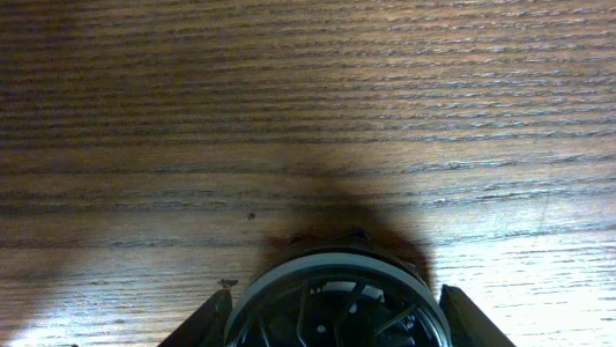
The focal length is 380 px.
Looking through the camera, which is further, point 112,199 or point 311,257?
point 112,199

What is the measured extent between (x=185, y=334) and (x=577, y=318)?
0.347 ft

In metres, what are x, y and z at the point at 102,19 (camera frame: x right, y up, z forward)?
(-0.053, 0.040, 0.098)

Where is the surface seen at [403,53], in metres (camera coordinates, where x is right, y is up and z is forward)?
(0.025, 0.031, 0.095)

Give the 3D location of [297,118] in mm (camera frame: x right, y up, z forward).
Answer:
(-3, 14, 99)

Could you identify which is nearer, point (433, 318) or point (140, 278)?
point (433, 318)

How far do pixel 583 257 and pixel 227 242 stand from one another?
99 millimetres

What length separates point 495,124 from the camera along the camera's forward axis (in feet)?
0.32

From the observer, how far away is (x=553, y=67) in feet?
0.30

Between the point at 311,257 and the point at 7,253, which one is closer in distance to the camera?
the point at 311,257

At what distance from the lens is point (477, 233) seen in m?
0.10

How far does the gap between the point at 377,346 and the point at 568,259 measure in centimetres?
6.3

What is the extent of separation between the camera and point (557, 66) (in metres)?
0.09

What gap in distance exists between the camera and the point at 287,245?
0.10m

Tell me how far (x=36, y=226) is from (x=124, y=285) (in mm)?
29

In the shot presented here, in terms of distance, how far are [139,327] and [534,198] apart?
118 mm

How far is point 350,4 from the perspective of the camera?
0.306ft

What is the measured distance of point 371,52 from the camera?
0.311 ft

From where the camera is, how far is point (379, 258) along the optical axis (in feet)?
0.27

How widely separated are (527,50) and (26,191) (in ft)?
0.46

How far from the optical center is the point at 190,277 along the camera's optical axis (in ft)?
0.35
